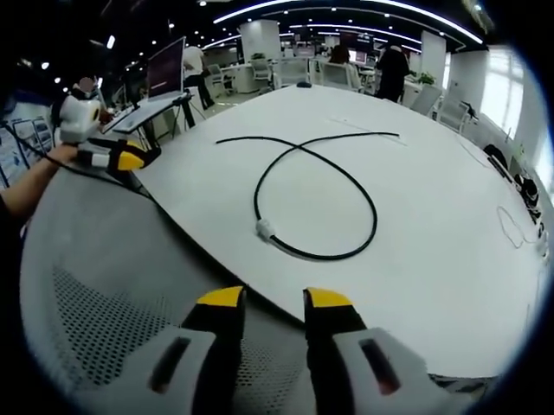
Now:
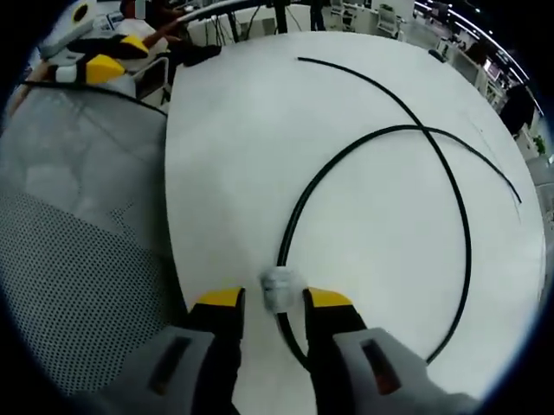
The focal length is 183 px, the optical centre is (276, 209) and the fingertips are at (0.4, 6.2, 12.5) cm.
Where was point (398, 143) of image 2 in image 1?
[286, 162]
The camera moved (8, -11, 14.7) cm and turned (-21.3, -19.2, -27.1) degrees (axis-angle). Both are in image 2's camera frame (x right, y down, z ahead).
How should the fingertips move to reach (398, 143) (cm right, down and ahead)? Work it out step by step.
In image 1: (286, 162)
Lens distortion: too large to triangulate
Depth by eye ~ 16.1 cm
Right of the camera ~ 13.5 cm
Down from the camera ~ -7.3 cm
From the fingertips = (right, down, depth) - fingertips = (13.5, -7.3, 16.1) - (0.4, 6.2, 12.5) = (13.1, -13.5, 3.6) cm
If I closed now, would that point be between the fingertips? no
